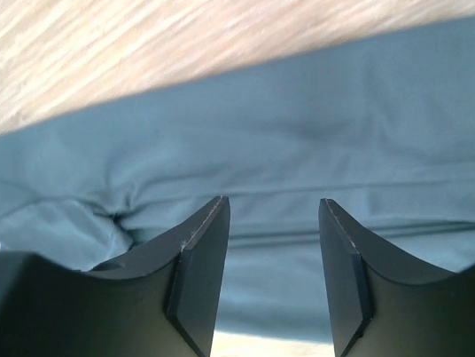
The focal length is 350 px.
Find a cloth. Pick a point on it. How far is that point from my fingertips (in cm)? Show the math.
Where the fingertips would meet: at (272, 205), depth ≈ 14.9 cm
Cloth: at (425, 127), depth ≈ 22.8 cm
Forward = object depth − fingertip depth = 22.8 − 14.9 = 7.9 cm
Right of the fingertips ≈ 10.0 cm
Down from the fingertips ≈ -4.1 cm
Distance = √(forward² + right² + down²) = √(7.9² + 10.0² + (-4.1)²) = 13.4 cm
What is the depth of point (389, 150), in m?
0.239
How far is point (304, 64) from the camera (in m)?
0.246
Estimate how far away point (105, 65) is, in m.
0.306
